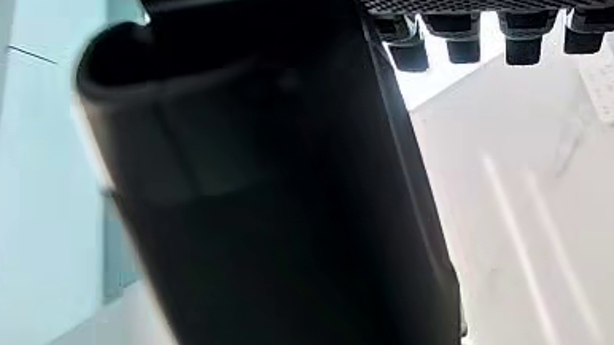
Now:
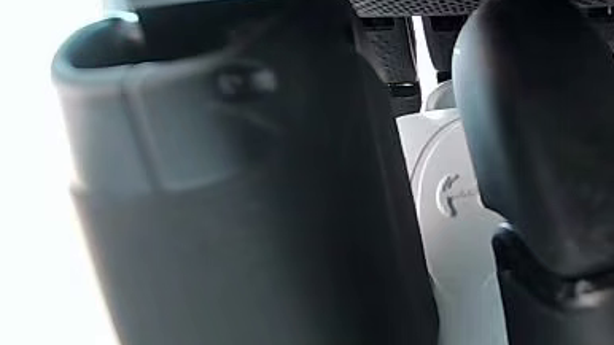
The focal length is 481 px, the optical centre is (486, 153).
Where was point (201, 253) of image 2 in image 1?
moved
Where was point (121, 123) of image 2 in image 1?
moved
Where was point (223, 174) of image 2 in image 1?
moved
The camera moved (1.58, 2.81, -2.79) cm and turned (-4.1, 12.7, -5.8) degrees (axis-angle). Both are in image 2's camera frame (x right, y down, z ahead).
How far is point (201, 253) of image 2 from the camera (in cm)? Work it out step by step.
Match in image 1: it moved, so can't triangulate
Depth ≈ 4.8 cm
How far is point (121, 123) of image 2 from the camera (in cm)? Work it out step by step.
Match in image 1: it moved, so can't triangulate
Depth ≈ 4.4 cm
